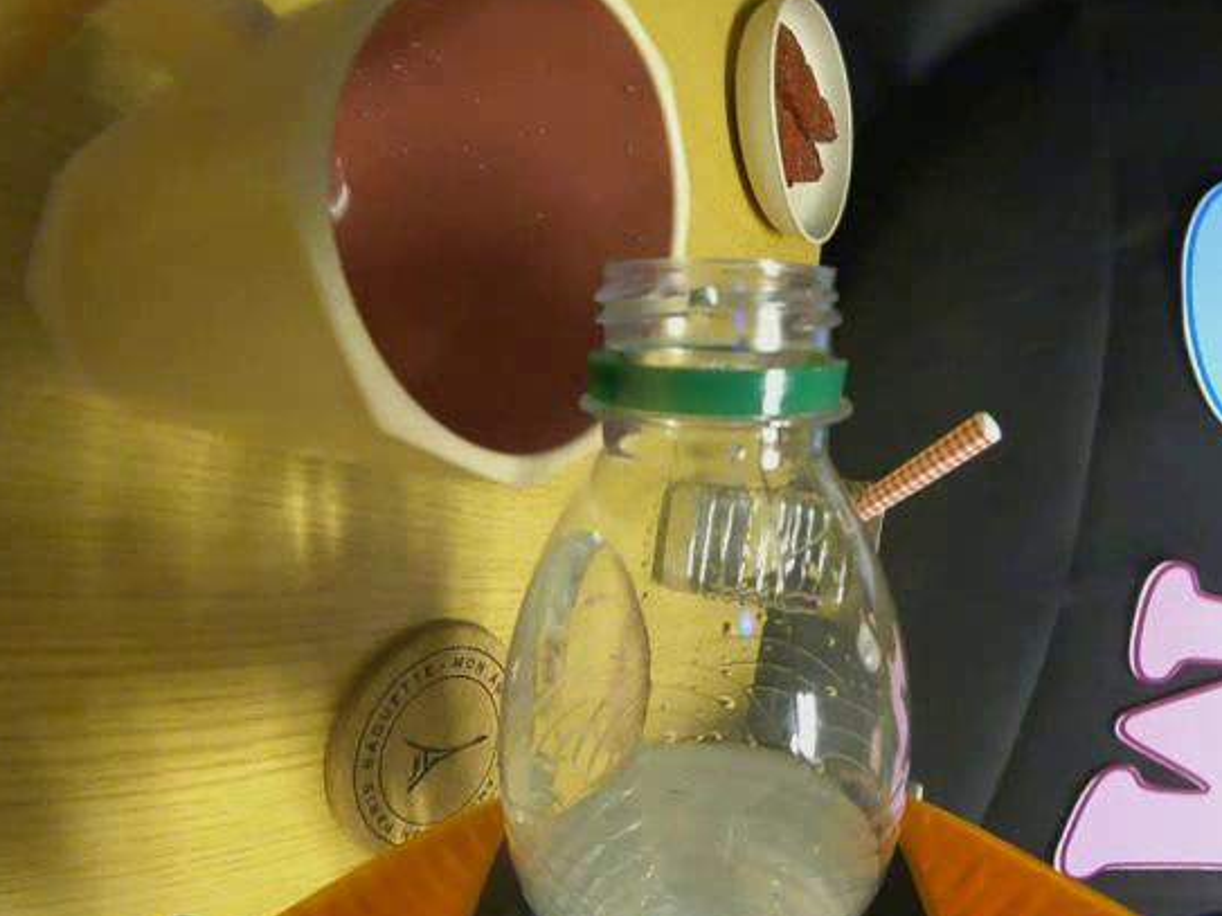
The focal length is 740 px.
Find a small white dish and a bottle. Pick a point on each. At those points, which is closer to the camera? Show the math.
Small white dish: pixel (791, 10), depth ≈ 39.8 cm
Bottle: pixel (701, 737), depth ≈ 8.7 cm
Compare the depths: 8.7 < 39.8
Closer: bottle
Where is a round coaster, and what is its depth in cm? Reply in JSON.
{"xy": [410, 752], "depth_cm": 22.1}
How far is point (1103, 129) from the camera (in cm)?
52.7
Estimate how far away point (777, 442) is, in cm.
8.8
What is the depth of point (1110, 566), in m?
0.53
